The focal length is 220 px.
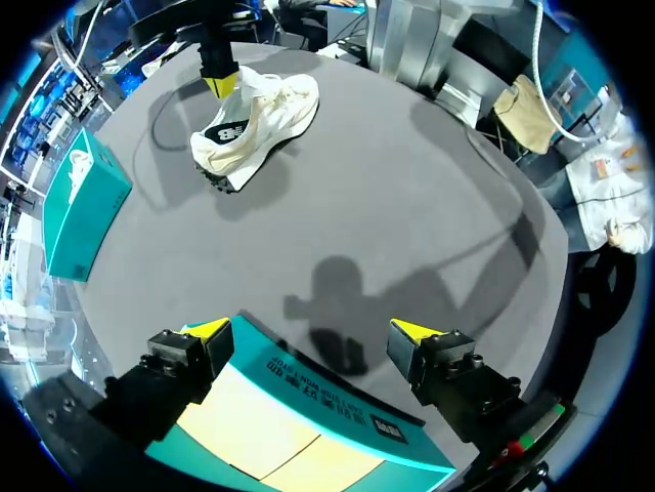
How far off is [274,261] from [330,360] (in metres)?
0.167

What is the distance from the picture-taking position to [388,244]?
31.9 cm

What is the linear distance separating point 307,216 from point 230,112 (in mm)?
221

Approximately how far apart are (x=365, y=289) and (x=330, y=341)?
9.2cm

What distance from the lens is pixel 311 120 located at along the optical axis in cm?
37.5

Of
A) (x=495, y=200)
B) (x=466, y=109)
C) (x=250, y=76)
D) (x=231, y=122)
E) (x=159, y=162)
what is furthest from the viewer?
(x=466, y=109)

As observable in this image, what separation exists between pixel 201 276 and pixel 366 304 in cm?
26.4

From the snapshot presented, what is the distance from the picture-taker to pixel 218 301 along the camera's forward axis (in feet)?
0.995

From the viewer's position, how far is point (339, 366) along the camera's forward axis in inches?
11.01

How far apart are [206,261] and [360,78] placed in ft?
1.736

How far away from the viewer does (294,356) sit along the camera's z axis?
0.927 feet

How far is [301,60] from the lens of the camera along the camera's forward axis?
43.4cm

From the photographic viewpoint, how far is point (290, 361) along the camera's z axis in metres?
0.254

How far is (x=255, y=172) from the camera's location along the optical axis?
350 millimetres

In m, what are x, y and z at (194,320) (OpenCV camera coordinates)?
(-0.205, 0.122, 0.296)

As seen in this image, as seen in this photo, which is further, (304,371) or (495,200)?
(495,200)

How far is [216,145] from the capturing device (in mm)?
257

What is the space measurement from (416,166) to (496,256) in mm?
232

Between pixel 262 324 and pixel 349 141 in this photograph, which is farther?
pixel 349 141

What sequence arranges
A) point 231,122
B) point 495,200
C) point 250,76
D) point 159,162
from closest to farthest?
1. point 250,76
2. point 231,122
3. point 495,200
4. point 159,162

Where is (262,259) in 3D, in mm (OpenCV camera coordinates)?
(-87, 21, 317)

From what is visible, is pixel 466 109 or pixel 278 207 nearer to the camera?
pixel 278 207

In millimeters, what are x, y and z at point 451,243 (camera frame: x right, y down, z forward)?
(220, -4, 317)
